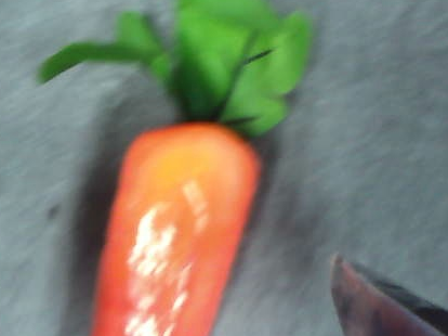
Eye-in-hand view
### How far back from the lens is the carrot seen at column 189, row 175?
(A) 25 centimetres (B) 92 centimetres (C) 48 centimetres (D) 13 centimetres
(D)

